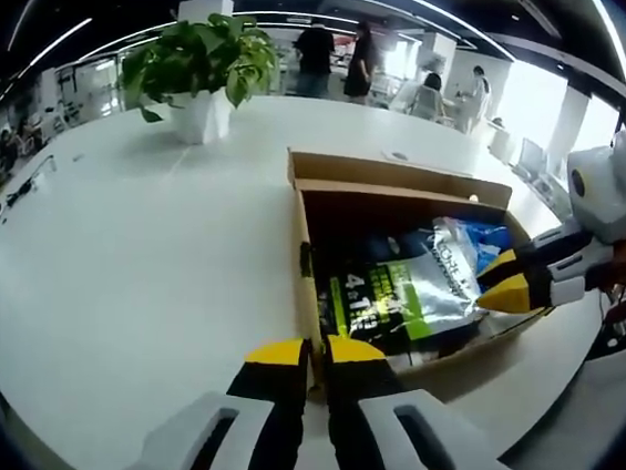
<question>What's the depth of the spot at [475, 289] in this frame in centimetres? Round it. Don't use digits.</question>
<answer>seventeen centimetres</answer>
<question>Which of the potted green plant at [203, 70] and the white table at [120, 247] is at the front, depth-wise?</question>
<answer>the white table</answer>
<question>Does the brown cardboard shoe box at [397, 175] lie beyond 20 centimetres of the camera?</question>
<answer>yes</answer>
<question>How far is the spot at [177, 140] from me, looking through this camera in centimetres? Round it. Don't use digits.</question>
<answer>forty-seven centimetres</answer>
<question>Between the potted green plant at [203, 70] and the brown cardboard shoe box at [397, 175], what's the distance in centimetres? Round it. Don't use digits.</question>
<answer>forty-one centimetres</answer>
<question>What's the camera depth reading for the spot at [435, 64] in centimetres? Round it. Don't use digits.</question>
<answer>two hundred sixty-five centimetres</answer>
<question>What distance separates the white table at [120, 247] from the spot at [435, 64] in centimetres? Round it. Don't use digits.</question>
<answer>four hundred thirty centimetres</answer>
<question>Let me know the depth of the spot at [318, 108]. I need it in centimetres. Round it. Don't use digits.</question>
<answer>seventy-eight centimetres</answer>
